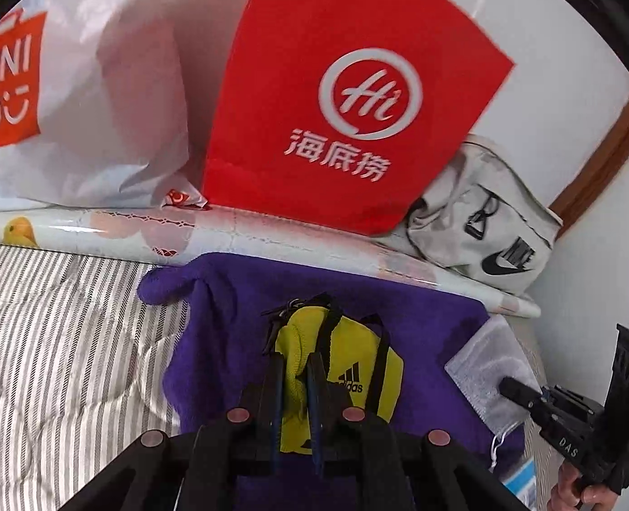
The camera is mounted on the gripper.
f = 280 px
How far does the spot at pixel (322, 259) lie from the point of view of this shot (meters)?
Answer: 0.227 meters
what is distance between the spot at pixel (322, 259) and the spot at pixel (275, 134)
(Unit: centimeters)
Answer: 11.3 centimeters
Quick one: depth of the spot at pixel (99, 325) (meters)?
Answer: 0.150 meters
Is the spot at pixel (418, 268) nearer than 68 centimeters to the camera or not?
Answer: yes
